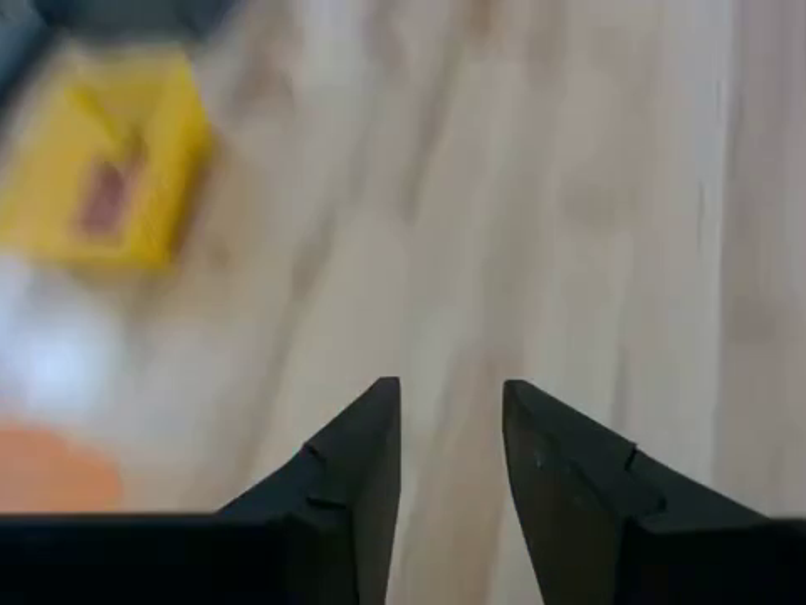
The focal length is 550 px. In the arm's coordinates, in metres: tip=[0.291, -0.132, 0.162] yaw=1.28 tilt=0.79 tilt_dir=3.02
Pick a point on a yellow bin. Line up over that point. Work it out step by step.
Yellow bin: pixel (91, 209)
Going straight down, the gripper lands at: (483, 490)
Error right in the image ≈ -0.263 m
Error up in the image ≈ 0.193 m
Image right, in the arm's axes = (cos(yaw), sin(yaw)) = (cos(1.28), sin(1.28)) = (0.287, 0.958)
Image up, in the arm's axes = (-sin(yaw), cos(yaw)) = (-0.958, 0.287)
Move = error right · image right + error up · image up = -0.263 · (0.287, 0.958) + 0.193 · (-0.958, 0.287) = (-0.260, -0.197) m
Target = tip + move = (0.291, -0.132) + (-0.260, -0.197) = (0.031, -0.329) m
Distance to move = √((-0.260)² + (-0.197)²) = 0.326 m
Lined up already (within 0.02 m)? 0.326 ≥ 0.02, so no
